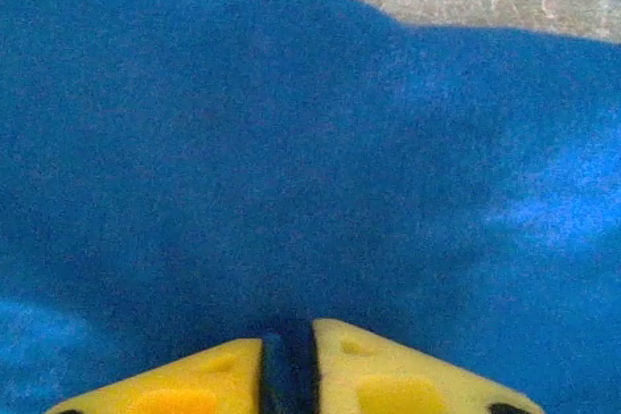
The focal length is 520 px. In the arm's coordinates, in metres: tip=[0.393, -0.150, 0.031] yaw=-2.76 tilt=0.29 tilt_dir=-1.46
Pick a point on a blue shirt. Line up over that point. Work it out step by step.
Blue shirt: pixel (260, 156)
Spot straight below the gripper: (282, 324)
Gap right in the picture ≈ -0.004 m
Gap up in the picture ≈ 0.034 m
Picture right, in the arm's axes = (cos(yaw), sin(yaw)) = (cos(-2.76), sin(-2.76)) = (-0.928, -0.372)
Picture up, in the arm's axes = (-sin(yaw), cos(yaw)) = (0.372, -0.928)
Move = gap right × picture right + gap up × picture up = -0.004 × (-0.928, -0.372) + 0.034 × (0.372, -0.928) = (0.016, -0.030) m
Target = tip + move = (0.393, -0.150) + (0.016, -0.030) = (0.409, -0.180) m
Distance to move = √(0.016² + (-0.030)²) = 0.034 m
Already lined up (within 0.02 m)? 0.034 ≥ 0.02, so no
